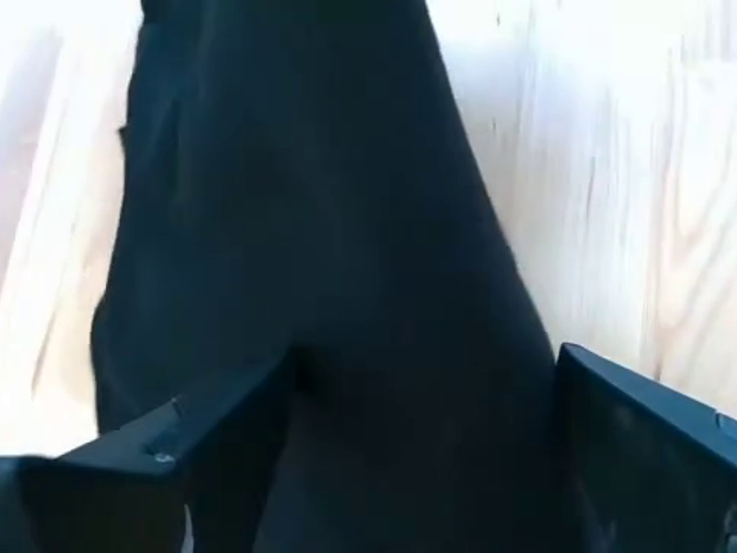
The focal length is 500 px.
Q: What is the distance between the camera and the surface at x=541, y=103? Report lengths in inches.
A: It's roughly 7.3 in from the lens.
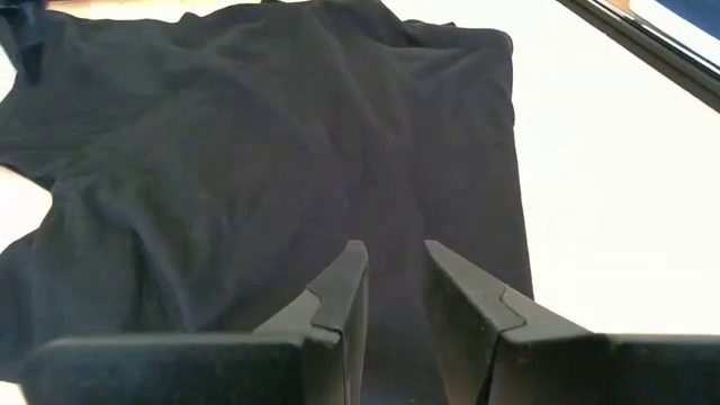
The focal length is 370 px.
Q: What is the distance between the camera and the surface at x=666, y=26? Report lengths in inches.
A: It's roughly 15.5 in from the lens.
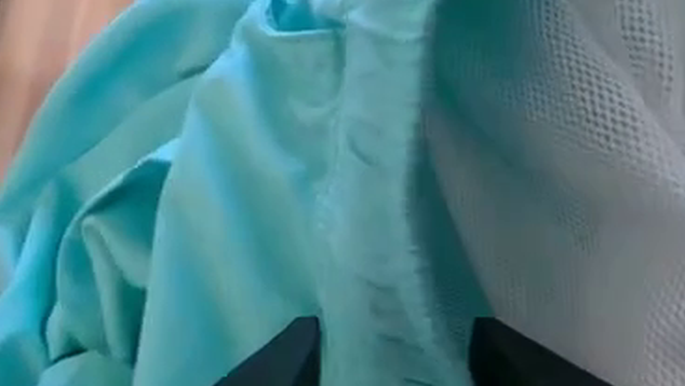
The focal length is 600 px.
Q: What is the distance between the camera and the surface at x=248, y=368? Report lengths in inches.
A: It's roughly 3.2 in from the lens.
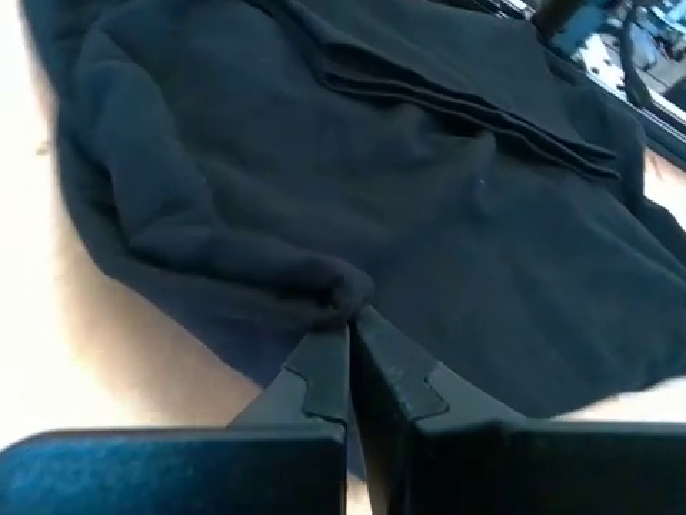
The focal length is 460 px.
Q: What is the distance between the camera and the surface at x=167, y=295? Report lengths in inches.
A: It's roughly 5.2 in from the lens.
